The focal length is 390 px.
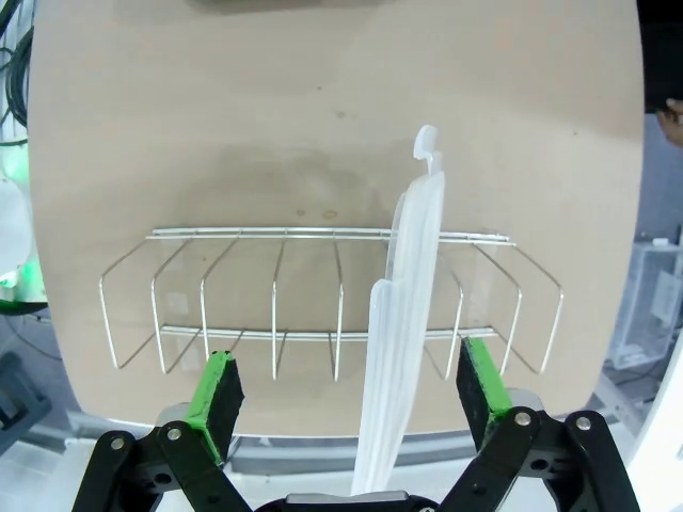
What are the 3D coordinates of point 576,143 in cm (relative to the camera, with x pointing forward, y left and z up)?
(29.1, -20.9, 10.8)

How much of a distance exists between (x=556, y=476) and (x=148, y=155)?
1.064ft

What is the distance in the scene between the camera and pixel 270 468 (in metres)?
1.36

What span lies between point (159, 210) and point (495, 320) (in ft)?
1.01

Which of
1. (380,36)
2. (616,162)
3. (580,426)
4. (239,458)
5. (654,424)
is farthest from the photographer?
(239,458)

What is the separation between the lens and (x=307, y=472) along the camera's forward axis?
4.472ft

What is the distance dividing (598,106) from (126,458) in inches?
15.87

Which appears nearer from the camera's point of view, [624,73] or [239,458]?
[624,73]

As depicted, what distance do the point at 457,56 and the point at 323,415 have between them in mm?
340

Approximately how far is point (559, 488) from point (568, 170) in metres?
0.29

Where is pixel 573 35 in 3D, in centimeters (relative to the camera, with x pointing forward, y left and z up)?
(26.1, -20.8, 20.6)

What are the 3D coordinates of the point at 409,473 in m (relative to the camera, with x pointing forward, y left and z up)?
(1.365, -0.265, -0.822)

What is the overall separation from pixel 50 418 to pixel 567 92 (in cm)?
212.7

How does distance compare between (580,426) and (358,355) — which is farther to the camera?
(358,355)

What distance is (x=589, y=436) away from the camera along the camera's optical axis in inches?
3.09

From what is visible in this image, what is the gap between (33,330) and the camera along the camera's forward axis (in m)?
1.25

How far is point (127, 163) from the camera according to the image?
279mm

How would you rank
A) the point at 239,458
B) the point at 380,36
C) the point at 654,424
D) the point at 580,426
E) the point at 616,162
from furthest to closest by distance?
the point at 239,458, the point at 654,424, the point at 616,162, the point at 380,36, the point at 580,426

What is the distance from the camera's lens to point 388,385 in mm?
156

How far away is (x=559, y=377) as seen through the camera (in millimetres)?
363

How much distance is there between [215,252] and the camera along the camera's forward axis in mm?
304

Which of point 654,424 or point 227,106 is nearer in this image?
point 227,106

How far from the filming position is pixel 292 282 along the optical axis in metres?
0.31
